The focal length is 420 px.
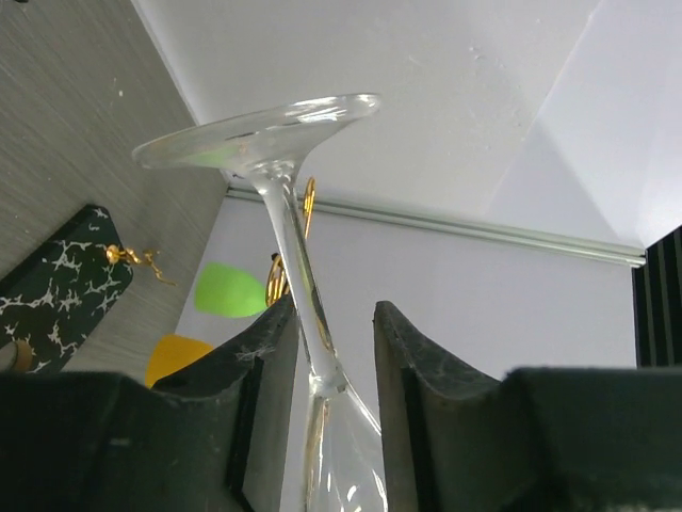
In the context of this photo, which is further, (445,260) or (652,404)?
(445,260)

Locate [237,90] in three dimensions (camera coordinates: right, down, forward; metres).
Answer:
(-0.177, -0.286, 0.707)

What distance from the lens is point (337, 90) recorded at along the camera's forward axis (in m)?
0.66

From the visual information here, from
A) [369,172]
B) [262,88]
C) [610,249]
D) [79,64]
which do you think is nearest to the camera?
[79,64]

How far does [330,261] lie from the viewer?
0.95 m

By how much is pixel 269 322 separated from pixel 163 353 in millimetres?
477

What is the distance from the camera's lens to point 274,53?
2.035ft

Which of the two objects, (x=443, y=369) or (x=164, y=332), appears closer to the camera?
(x=443, y=369)

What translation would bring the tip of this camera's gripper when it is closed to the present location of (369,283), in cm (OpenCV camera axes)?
(6.4, 3.8, 77.5)

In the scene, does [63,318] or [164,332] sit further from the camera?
[164,332]

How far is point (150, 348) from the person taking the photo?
74.5 cm

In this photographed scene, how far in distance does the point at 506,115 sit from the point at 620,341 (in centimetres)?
55.4

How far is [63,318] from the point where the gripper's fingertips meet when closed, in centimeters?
48.9

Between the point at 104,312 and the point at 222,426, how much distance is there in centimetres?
61.7

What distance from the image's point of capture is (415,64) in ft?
1.93

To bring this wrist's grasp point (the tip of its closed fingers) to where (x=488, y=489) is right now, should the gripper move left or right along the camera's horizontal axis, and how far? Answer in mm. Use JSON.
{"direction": "right", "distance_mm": 17}

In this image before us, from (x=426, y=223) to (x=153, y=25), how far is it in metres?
0.64

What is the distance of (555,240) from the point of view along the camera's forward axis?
92.0cm

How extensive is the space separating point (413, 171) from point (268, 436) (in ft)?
2.55

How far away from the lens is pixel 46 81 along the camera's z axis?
1.458ft

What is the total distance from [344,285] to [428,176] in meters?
0.29

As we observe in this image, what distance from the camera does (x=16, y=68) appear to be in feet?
1.34

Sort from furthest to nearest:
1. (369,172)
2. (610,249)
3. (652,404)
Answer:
1. (610,249)
2. (369,172)
3. (652,404)

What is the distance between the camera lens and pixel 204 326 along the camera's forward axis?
2.935 feet

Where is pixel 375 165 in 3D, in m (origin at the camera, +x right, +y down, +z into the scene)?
(0.068, -0.182, 0.825)

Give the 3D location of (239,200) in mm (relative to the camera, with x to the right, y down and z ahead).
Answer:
(-249, -142, 1018)

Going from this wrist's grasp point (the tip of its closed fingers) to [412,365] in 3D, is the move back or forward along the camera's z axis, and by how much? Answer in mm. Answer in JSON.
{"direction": "back", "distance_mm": 64}
